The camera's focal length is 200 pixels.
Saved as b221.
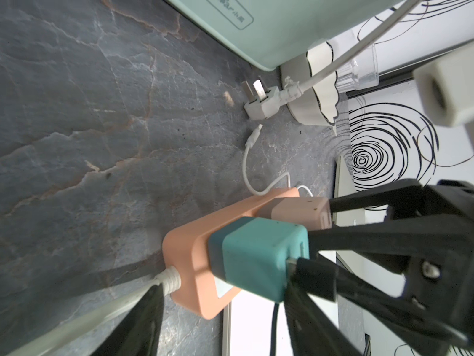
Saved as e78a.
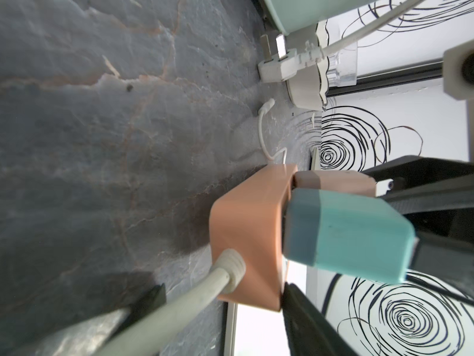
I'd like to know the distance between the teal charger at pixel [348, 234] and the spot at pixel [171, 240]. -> 8.2 centimetres
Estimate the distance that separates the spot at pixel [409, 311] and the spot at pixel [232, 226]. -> 80.6 centimetres
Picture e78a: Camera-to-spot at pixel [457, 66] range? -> 13.6 centimetres
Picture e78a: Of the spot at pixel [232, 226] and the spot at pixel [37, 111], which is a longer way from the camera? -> The spot at pixel [232, 226]
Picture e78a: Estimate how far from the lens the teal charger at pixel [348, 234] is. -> 8.4 centimetres
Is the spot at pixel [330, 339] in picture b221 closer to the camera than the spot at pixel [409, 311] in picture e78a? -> Yes
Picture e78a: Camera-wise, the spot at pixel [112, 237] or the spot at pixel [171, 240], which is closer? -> The spot at pixel [112, 237]
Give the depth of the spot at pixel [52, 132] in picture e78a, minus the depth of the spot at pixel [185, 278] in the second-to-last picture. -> -5.7 centimetres
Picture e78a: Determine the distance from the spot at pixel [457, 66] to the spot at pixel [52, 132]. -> 21.6 centimetres
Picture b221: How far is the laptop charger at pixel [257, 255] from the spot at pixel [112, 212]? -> 8.2 centimetres
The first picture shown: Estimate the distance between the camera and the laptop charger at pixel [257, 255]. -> 9.7 centimetres
